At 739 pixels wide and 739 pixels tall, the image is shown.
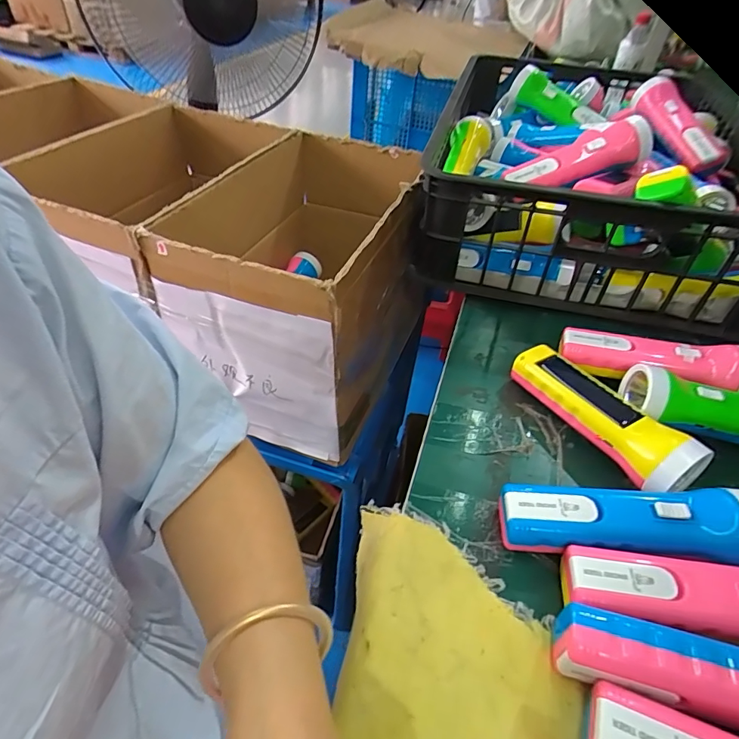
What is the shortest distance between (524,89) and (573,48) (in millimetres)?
718

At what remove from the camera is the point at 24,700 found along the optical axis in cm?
18.5

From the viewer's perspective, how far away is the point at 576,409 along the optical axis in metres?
0.385

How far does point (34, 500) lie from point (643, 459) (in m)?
0.373

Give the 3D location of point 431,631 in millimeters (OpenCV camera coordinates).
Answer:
(38, 160, 286)

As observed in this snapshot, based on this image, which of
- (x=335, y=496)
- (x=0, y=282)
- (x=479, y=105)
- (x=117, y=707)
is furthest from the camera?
(x=335, y=496)

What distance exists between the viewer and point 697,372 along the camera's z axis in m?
0.409

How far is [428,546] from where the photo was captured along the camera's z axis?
1.070ft

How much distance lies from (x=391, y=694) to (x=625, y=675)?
125 millimetres

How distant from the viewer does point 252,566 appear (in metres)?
0.236

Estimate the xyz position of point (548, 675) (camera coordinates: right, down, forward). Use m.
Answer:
(0.104, 0.178, 0.272)

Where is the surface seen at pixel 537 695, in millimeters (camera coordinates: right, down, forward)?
(95, 185, 265)

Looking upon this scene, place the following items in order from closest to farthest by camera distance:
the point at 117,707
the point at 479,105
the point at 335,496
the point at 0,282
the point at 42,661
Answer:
the point at 0,282, the point at 42,661, the point at 117,707, the point at 479,105, the point at 335,496

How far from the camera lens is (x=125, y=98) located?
0.753m

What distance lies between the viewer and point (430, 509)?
0.350 m

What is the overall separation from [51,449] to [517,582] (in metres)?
0.281

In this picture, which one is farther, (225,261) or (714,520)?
(225,261)

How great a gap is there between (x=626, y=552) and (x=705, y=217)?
0.314 m

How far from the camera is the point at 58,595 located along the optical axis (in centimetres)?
19.5

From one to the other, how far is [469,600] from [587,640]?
71 mm

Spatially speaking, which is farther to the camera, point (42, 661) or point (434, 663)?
point (434, 663)

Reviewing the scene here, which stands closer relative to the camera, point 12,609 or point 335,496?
point 12,609

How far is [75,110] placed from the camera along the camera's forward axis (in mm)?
801
